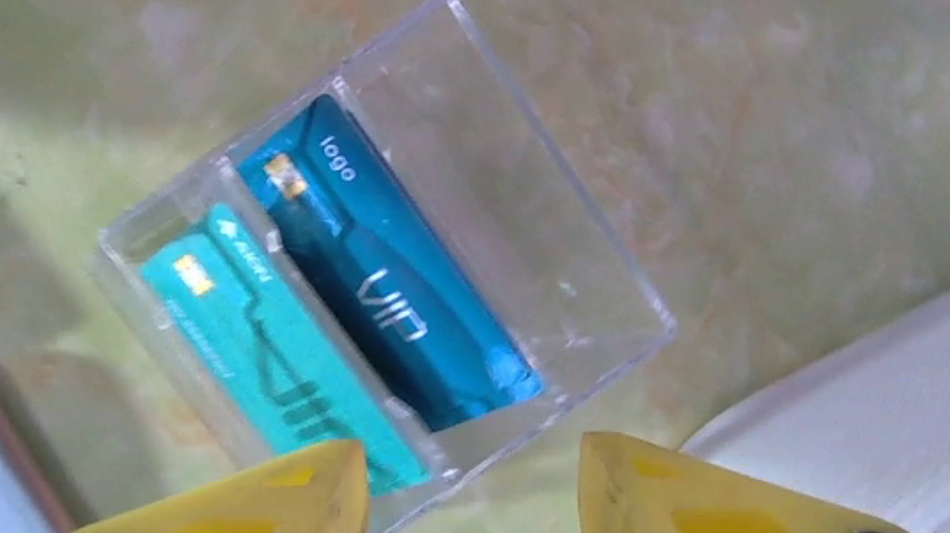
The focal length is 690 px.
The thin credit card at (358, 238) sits 90 mm from the gripper's fingertips.
